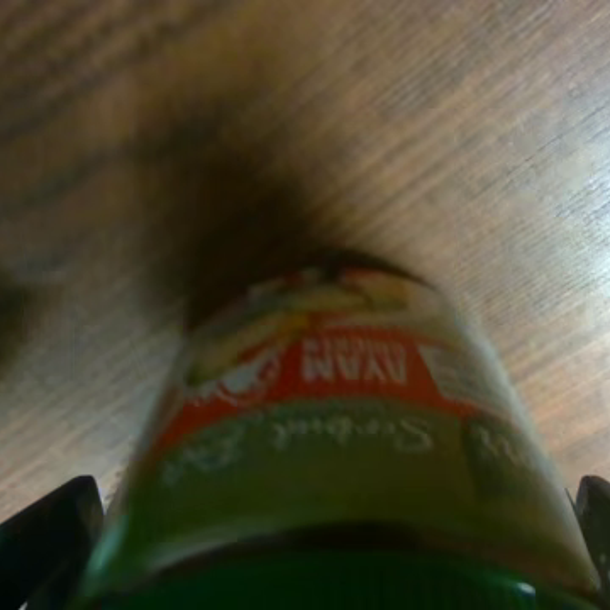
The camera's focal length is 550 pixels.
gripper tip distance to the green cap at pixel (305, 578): 51 mm
